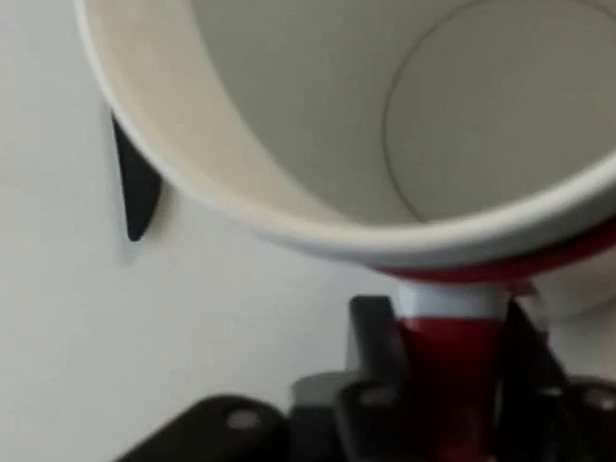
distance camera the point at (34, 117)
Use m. ~0.302 meters
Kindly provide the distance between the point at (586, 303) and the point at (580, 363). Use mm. ~15 millimeters
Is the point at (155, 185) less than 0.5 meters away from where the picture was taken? yes
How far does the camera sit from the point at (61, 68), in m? ~0.301 meters
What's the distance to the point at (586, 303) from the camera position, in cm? ~23.2 centimeters
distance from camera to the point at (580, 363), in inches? ~9.2 inches
